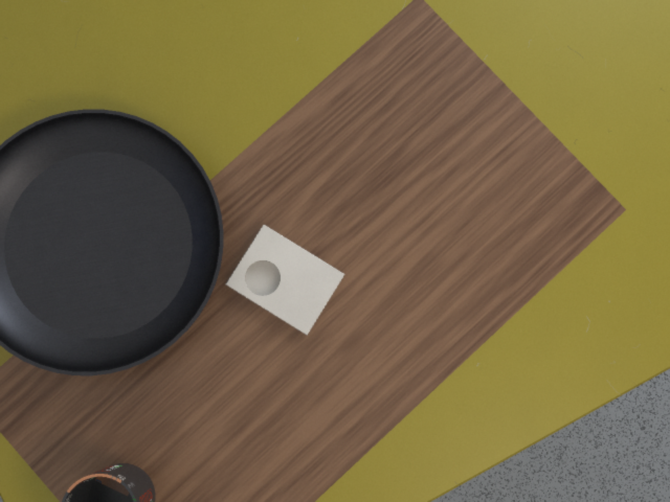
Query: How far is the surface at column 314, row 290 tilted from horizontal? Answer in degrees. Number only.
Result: 0
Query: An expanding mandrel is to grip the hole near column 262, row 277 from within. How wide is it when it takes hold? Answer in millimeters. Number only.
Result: 29
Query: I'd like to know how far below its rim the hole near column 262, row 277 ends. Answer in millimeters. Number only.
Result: 7
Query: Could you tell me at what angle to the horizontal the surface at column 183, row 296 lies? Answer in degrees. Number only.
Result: 30
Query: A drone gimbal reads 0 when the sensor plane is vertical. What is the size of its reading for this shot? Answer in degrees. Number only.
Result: 84
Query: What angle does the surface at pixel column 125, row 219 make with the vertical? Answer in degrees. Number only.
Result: 90
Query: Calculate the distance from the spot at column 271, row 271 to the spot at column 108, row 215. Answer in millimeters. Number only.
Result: 145
